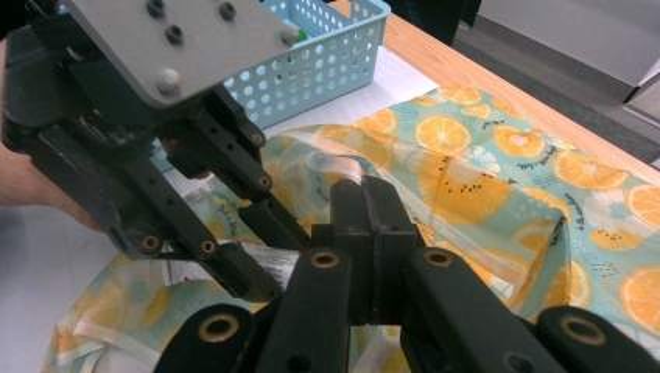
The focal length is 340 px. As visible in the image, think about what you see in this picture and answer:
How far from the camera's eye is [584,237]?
25.4 centimetres

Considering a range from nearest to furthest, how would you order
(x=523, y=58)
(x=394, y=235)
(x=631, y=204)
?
(x=394, y=235), (x=631, y=204), (x=523, y=58)

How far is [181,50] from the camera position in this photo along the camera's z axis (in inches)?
3.53

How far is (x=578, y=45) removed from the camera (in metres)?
1.402

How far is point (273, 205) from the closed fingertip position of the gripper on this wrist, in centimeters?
6.6

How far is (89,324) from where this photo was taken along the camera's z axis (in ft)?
0.649

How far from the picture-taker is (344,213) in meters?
0.091

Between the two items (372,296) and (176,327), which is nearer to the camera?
(372,296)

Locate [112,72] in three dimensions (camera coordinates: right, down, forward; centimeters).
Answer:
(-7.1, -3.7, 11.1)

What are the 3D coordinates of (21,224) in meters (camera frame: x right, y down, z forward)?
(-0.258, 0.032, 0.281)

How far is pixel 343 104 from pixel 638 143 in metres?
1.404

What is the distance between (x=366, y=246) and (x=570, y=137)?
0.380 m

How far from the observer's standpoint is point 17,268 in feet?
0.844

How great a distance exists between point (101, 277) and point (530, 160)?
341 mm

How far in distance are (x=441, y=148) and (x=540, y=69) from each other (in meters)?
1.548

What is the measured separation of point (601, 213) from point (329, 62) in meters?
0.263

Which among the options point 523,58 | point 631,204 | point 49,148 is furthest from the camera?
point 523,58

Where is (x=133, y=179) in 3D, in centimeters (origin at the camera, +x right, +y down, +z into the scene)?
(-7.2, -0.2, 12.4)

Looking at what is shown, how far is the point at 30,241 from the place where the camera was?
10.68 inches

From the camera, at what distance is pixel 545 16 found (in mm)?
1450

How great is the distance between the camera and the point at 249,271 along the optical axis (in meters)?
0.148

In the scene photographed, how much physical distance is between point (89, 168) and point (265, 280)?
81 millimetres

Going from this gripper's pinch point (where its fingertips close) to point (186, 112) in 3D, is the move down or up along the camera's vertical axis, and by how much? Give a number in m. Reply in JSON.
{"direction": "up", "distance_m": 0.038}

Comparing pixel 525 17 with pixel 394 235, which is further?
pixel 525 17

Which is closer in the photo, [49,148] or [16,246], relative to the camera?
[49,148]

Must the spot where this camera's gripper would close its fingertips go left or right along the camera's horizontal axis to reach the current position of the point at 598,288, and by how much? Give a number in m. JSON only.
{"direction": "right", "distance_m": 0.179}

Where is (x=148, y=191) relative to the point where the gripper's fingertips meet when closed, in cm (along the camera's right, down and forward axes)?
(-7.7, -0.4, 1.4)
